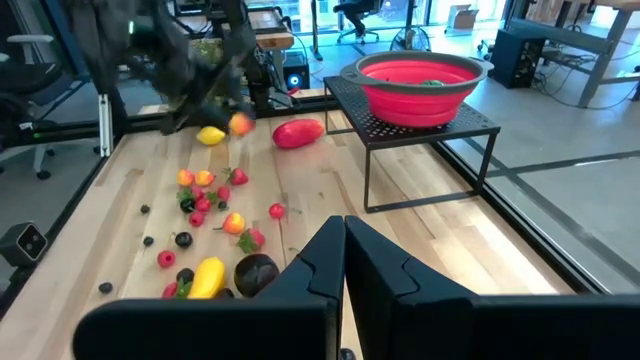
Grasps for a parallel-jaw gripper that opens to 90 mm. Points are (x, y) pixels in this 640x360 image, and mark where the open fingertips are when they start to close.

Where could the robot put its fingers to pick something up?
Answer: [[152, 268], [182, 255]]

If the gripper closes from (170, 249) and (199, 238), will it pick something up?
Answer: Yes

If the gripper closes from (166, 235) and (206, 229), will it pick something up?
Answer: No

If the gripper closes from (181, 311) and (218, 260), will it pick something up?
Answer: Yes

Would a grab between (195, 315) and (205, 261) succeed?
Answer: Yes

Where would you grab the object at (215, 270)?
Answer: [[191, 314], [196, 263]]

